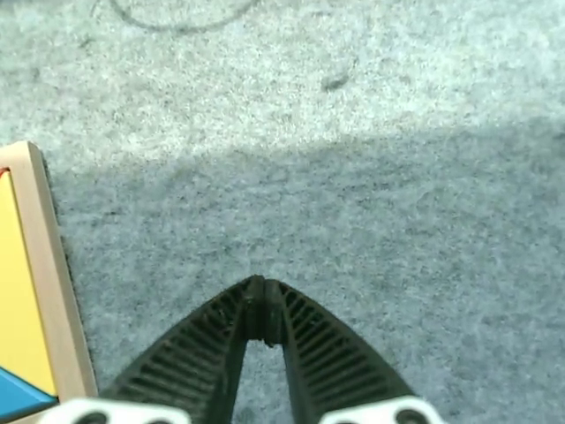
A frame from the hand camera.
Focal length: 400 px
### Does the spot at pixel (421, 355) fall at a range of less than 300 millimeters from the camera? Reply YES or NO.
YES

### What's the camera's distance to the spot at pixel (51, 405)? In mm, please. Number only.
153

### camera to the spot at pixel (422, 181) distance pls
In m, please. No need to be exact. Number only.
0.17

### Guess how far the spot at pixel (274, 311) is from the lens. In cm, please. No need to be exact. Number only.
11

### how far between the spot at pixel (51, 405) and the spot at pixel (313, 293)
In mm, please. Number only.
110

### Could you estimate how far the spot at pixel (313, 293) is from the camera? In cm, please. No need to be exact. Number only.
17

